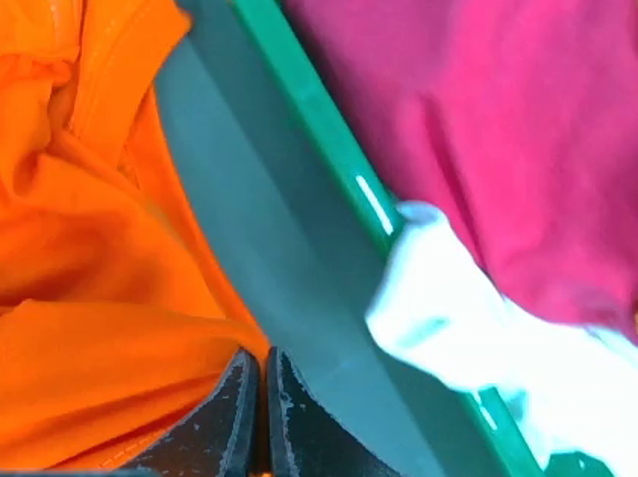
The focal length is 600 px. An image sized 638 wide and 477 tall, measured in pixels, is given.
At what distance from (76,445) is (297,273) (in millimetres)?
118

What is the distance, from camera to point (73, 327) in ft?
0.643

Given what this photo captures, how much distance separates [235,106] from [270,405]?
17.7 centimetres

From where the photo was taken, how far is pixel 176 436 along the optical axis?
87 mm

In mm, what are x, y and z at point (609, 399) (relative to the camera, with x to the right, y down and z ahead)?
(129, 72, 266)

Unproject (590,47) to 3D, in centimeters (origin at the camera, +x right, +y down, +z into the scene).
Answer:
(8.8, -6.2, 20.3)

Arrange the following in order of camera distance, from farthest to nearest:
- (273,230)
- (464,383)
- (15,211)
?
(273,230), (15,211), (464,383)

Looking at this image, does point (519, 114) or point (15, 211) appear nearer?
point (519, 114)

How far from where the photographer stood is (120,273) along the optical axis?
22.2cm

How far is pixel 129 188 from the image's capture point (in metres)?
0.223

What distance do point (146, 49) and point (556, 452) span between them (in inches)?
9.95

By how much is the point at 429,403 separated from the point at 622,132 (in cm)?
14.0

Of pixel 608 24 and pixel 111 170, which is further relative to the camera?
pixel 111 170

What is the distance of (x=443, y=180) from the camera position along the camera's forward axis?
208 mm

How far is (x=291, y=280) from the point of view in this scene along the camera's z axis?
26.2cm

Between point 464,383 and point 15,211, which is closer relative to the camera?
point 464,383

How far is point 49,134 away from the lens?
219 millimetres

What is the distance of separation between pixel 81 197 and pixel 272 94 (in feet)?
0.308

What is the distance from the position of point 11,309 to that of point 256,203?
4.26 inches

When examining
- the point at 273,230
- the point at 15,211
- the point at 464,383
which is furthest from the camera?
the point at 273,230

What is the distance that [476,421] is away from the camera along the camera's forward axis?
8.45 inches

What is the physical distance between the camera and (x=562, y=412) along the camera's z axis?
0.264m

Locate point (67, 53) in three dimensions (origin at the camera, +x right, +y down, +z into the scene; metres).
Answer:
(-0.097, -0.071, 0.226)
